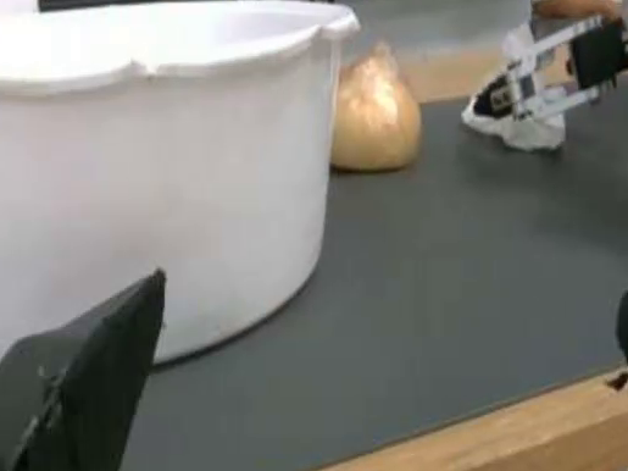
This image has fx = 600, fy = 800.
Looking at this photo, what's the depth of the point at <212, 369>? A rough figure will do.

Approximately 0.25m.

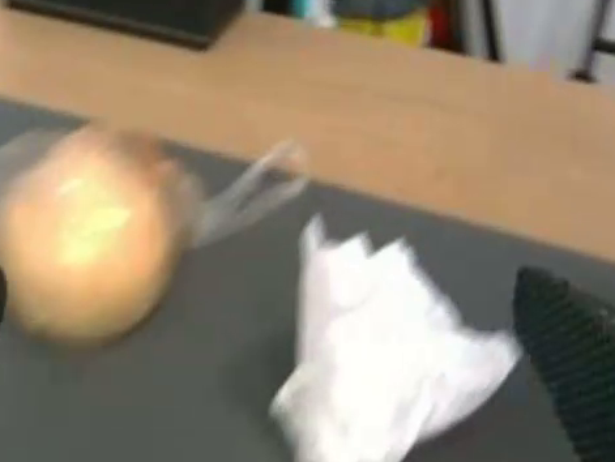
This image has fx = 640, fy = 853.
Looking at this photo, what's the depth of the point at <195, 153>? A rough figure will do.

Approximately 0.40m.

